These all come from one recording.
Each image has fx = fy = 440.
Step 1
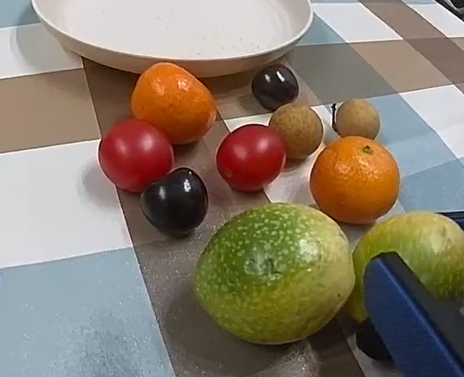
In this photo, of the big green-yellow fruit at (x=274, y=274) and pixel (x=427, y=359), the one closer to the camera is pixel (x=427, y=359).
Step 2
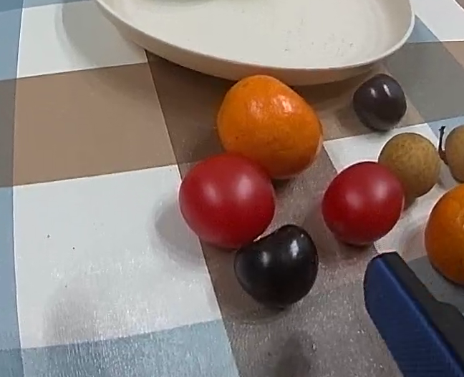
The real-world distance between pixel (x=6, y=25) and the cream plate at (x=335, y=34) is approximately 8 inches.
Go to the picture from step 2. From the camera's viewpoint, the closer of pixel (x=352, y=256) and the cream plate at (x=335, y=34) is pixel (x=352, y=256).
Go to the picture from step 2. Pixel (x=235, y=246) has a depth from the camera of 6 inches.
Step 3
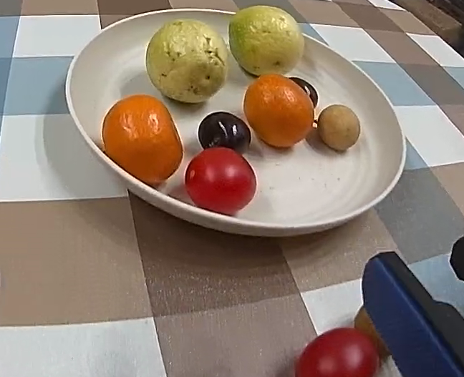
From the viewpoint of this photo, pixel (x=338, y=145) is 11 inches away.
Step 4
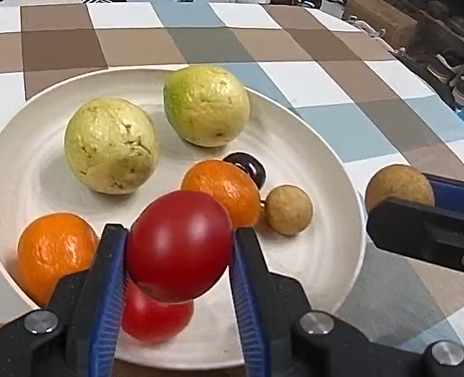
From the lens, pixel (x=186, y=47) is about 16 inches away.
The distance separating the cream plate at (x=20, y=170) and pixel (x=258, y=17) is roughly 14 inches.
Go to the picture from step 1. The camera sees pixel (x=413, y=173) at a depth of 10 inches.
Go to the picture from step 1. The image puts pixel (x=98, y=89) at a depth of 10 inches.
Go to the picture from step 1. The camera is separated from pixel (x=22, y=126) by 9 inches.
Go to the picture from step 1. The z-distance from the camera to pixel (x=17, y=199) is 8 inches.
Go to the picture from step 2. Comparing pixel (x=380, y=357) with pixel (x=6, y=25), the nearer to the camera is pixel (x=380, y=357).
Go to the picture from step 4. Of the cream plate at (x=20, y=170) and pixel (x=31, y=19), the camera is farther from pixel (x=31, y=19).
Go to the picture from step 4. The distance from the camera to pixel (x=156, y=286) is 5 inches.
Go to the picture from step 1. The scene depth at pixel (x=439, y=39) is 16 inches.
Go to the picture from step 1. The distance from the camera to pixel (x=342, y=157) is 8 inches.
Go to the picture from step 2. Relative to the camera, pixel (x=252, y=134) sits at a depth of 7 inches.
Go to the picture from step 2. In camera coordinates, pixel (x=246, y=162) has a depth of 7 inches.
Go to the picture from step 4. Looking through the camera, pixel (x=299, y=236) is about 11 inches away.
